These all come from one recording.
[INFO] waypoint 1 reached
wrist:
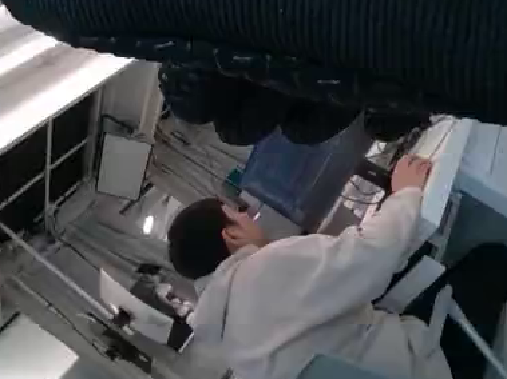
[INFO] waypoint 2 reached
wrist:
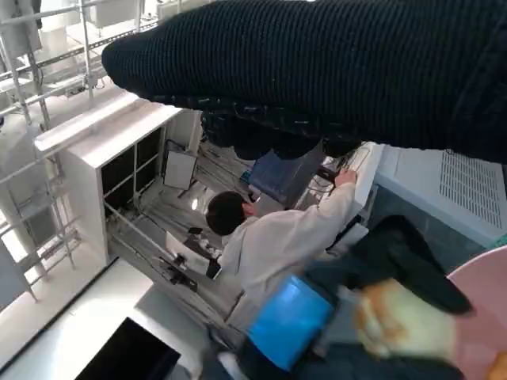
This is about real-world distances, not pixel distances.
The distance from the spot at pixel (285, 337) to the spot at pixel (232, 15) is 171 mm.
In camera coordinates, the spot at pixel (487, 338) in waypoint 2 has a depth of 270 mm.
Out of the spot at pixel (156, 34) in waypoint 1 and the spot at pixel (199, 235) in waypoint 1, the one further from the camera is the spot at pixel (199, 235) in waypoint 1.
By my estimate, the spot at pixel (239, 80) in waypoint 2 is 81 mm from the camera.
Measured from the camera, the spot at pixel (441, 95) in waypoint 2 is 67 mm away.
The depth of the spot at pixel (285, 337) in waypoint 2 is 186 mm.
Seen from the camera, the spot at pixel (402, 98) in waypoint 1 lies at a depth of 75 mm.
